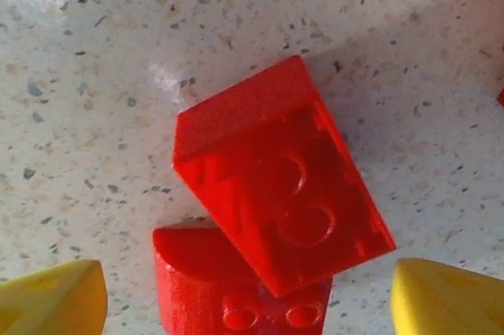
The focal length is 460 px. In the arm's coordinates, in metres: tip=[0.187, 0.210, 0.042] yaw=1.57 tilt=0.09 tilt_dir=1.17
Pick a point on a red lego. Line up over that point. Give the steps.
Red lego: at (260, 154)
Going straight down, the gripper lands at: (242, 240)
Error right in the picture ~ 0.004 m
Error up in the picture ~ 0.022 m
Picture right, in the arm's axes = (cos(yaw), sin(yaw)) = (cos(1.57), sin(1.57)) = (0.001, 1.000)
Picture up, in the arm's axes = (-sin(yaw), cos(yaw)) = (-1.000, 0.001)
Move = error right * picture right + error up * picture up = 0.004 * (0.001, 1.000) + 0.022 * (-1.000, 0.001) = (-0.022, 0.004) m
Goal = tip + move = (0.187, 0.210) + (-0.022, 0.004) = (0.165, 0.214) m
Distance to move = sqrt((-0.022)**2 + 0.004**2) = 0.022 m
Lined up already (within 0.02 m)? 0.022 >= 0.02, so no
